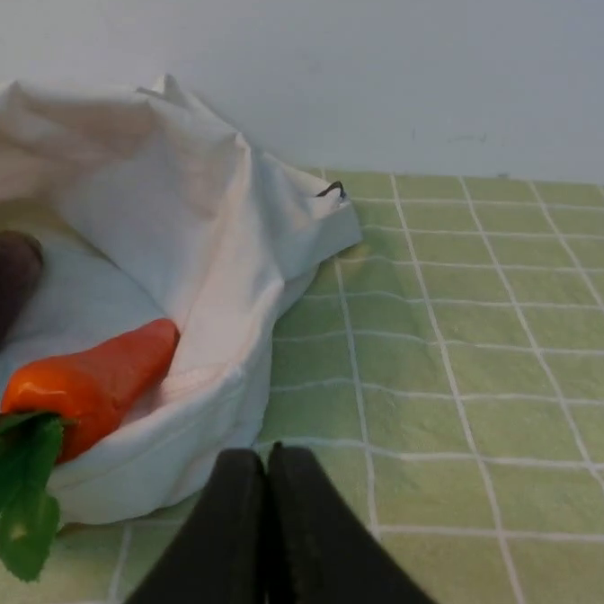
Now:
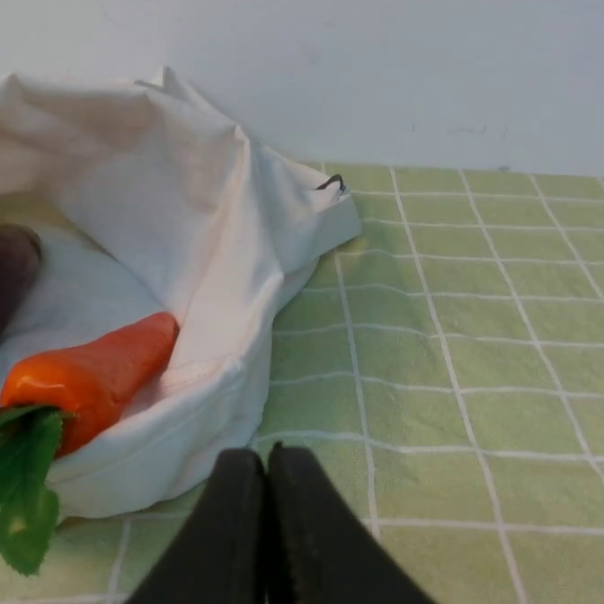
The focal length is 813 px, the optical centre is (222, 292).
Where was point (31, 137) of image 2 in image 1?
[33, 144]
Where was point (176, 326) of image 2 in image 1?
[177, 333]
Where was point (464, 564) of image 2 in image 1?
[464, 570]
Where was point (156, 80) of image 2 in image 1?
[158, 87]
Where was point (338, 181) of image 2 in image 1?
[338, 188]
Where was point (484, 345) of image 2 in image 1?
[484, 352]
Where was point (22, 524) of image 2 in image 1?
[22, 530]
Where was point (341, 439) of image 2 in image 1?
[341, 446]
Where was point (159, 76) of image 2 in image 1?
[160, 84]
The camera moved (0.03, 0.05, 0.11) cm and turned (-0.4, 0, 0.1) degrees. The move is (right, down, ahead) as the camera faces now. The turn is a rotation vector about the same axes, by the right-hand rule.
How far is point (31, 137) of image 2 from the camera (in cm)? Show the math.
Same point in image 1: (33, 144)
Lens distortion: small
With the camera's turn undone = (33, 144) rotated by (0.4, 0, -0.1) degrees = (32, 138)
Disparity in x = 32 - 31 = 1 px, too small to triangulate
Estimated depth: about 39.6 cm
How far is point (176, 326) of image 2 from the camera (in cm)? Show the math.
Same point in image 1: (177, 333)
Lens distortion: small
With the camera's turn undone = (177, 333) rotated by (0.4, 0, -0.1) degrees = (177, 327)
Disparity in x = 177 - 176 = 1 px, too small to triangulate
Estimated depth: about 40.6 cm
